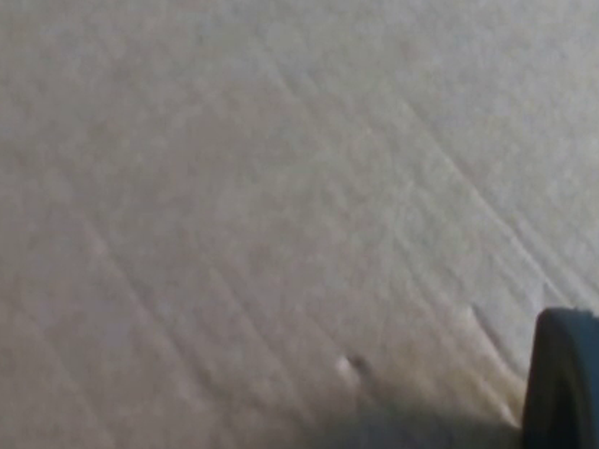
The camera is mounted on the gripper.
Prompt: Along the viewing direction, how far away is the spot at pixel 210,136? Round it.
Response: About 16 centimeters from the camera.

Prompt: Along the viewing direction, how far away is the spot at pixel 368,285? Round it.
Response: About 15 centimeters from the camera.

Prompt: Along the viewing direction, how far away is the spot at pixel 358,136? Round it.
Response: About 17 centimeters from the camera.

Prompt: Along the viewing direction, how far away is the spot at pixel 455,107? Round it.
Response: About 17 centimeters from the camera.

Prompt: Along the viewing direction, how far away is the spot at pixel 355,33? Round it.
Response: About 18 centimeters from the camera.

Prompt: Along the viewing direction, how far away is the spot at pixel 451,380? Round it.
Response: About 15 centimeters from the camera.

